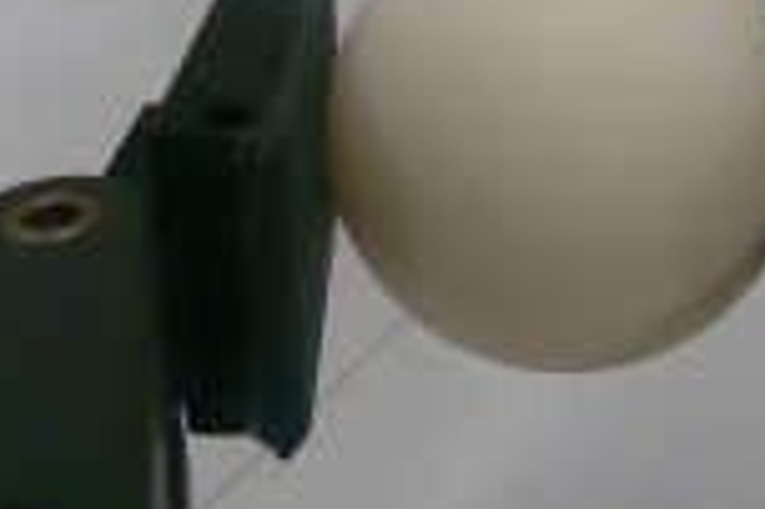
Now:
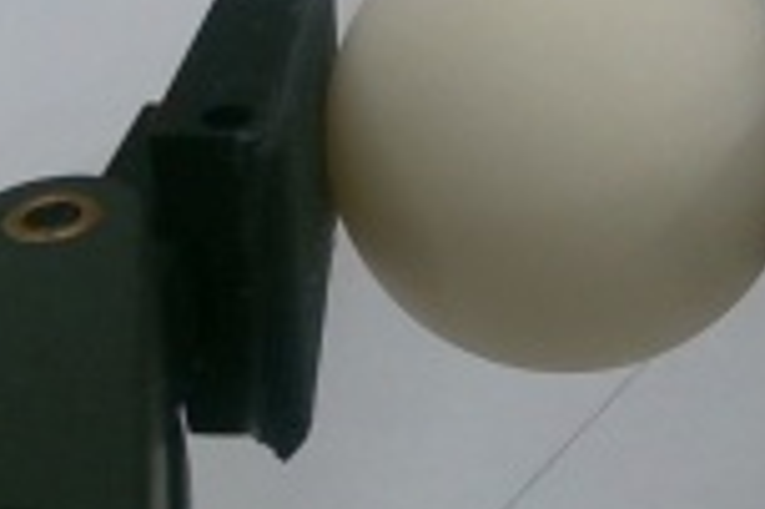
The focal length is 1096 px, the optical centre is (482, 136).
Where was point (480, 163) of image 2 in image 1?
moved
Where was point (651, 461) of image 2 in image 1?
hidden
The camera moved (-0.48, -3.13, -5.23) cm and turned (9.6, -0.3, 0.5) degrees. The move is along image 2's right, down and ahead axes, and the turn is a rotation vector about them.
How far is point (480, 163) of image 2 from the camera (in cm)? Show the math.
Match in image 1: it moved, so can't triangulate
Estimated depth ≈ 9.4 cm
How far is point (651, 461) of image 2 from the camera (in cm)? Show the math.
Match in image 1: hidden, so can't triangulate
Estimated depth ≈ 27.2 cm
